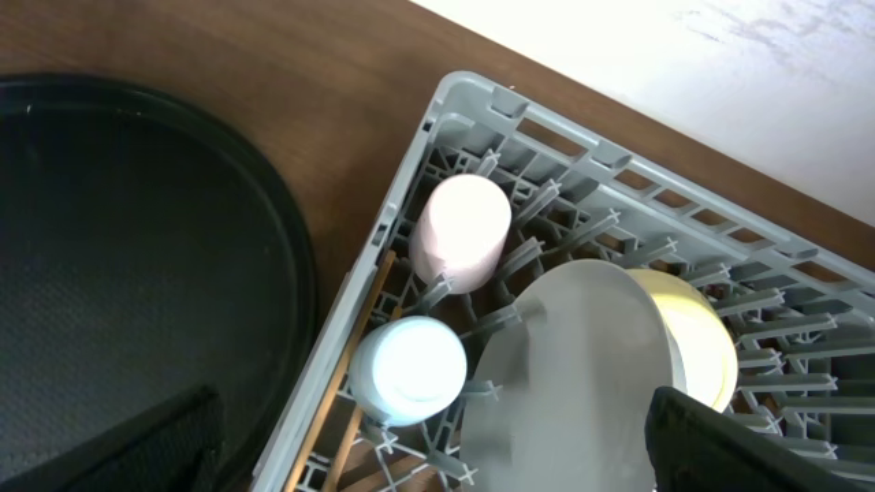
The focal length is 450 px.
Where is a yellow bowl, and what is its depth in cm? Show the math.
Location: (704, 340)
Edges: (664, 273), (727, 405)
Size in pixels = √((727 - 664)² + (405 - 273)²) = 146 px
Real size ≈ 8.7 cm
Distance = focal length × real size / size in pixels = 450 × 8.7 / 146 = 26.8 cm
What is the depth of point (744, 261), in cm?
41.9
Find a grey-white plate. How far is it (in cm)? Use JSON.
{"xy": [574, 369], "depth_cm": 27.7}
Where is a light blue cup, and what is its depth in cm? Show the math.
Location: (408, 369)
Edges: (383, 325), (432, 415)
Size in pixels = √((432 - 383)² + (415 - 325)²) = 102 px
Real size ≈ 5.9 cm
Distance = focal length × real size / size in pixels = 450 × 5.9 / 102 = 26.0 cm
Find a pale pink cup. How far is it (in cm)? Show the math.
Location: (462, 228)
Edges: (436, 284), (489, 179)
Size in pixels = √((489 - 436)² + (284 - 179)²) = 118 px
Real size ≈ 8.2 cm
Distance = focal length × real size / size in pixels = 450 × 8.2 / 118 = 31.3 cm
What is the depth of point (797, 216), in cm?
53.6
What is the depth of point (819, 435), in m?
0.417
